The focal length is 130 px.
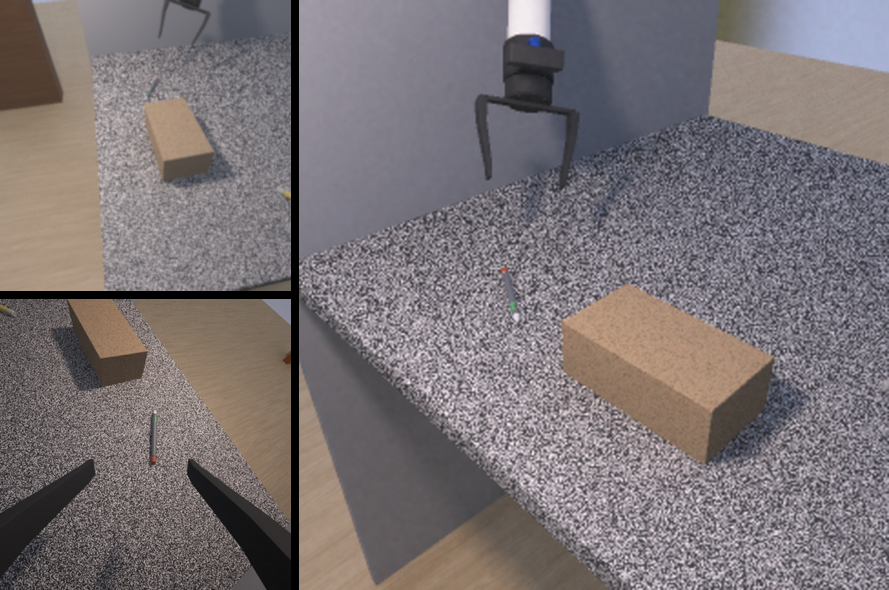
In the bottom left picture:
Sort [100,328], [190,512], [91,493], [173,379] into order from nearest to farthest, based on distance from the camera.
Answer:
[91,493]
[190,512]
[100,328]
[173,379]

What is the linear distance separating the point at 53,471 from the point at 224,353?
2.481m

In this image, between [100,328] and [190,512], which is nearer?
[190,512]

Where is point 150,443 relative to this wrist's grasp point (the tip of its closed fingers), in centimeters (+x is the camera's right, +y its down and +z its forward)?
(1.4, -2.6, 13.8)

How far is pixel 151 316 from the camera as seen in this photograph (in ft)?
6.006

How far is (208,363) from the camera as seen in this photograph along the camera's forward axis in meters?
1.714

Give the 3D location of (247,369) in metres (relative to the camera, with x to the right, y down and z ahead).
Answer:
(1.408, -1.040, 1.855)

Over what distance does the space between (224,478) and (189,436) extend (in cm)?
11.3

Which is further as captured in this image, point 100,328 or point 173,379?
point 173,379

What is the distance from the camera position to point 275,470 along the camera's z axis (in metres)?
1.293

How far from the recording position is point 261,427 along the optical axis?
147.6 cm

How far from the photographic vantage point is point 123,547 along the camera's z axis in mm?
203

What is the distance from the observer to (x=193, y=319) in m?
2.055

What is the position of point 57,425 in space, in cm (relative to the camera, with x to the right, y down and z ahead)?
(-16.4, -3.5, 25.0)

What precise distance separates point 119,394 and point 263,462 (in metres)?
1.584

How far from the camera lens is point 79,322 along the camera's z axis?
10.53 inches

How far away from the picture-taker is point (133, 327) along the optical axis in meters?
0.412

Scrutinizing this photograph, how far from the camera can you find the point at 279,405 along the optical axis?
169.9 centimetres

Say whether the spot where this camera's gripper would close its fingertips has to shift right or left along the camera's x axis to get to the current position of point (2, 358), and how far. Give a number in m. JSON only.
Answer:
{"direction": "left", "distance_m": 0.291}

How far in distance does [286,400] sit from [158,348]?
2.331 metres

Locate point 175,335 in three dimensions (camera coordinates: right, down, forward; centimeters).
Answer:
(40.8, -146.7, 179.5)

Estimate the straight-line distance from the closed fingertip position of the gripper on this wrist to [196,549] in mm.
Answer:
195

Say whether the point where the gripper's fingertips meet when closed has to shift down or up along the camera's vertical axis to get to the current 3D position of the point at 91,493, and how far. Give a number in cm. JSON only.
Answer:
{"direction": "down", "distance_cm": 5.7}

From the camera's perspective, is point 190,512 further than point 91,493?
Yes

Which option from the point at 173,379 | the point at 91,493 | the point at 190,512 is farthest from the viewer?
the point at 173,379

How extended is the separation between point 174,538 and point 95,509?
0.137 m

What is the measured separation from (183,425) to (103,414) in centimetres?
18.1
